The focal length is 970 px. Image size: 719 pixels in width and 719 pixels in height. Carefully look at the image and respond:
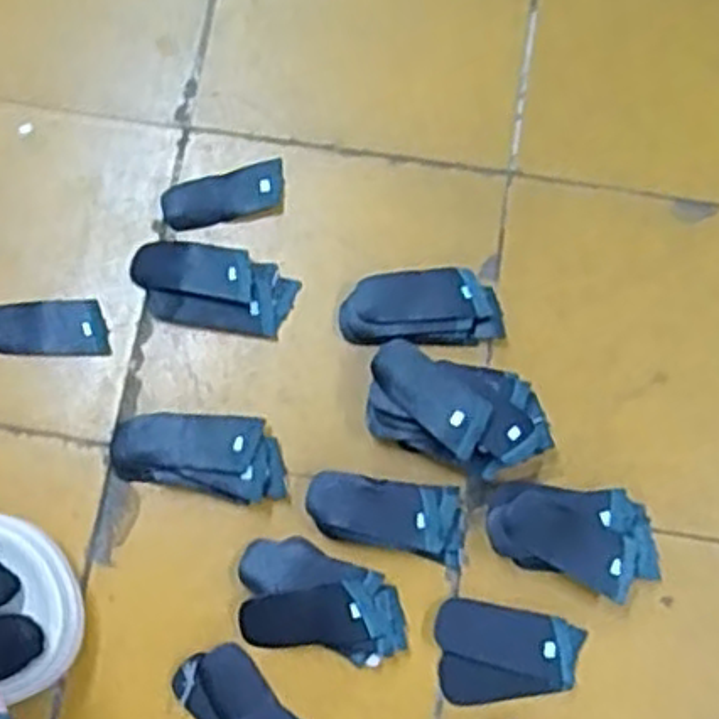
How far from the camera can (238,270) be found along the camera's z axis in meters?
0.564

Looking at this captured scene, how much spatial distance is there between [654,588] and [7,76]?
19.15 inches

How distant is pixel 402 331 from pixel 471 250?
0.218 feet

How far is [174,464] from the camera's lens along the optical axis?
1.764 ft

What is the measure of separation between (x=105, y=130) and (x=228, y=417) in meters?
0.197

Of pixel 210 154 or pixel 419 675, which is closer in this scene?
pixel 419 675

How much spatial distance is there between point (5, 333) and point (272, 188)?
0.579 ft

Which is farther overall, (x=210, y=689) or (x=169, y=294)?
(x=169, y=294)

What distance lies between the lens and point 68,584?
51.4 centimetres

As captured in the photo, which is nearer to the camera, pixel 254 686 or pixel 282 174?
pixel 254 686

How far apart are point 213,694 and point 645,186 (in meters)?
0.379

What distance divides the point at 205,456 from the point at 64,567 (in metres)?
0.094

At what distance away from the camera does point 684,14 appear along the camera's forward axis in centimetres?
60.5

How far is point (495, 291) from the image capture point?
1.852 feet

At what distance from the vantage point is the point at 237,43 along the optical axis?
0.608m

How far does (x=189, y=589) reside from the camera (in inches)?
20.86

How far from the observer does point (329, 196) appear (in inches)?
22.84

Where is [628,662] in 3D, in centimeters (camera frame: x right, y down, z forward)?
(14.4, 16.2, 51.6)

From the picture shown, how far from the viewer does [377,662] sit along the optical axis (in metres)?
0.515

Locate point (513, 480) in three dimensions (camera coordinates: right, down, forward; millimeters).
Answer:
(85, 67, 535)

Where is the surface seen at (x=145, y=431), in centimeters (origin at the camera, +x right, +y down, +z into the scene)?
(-11.8, 4.0, 54.1)
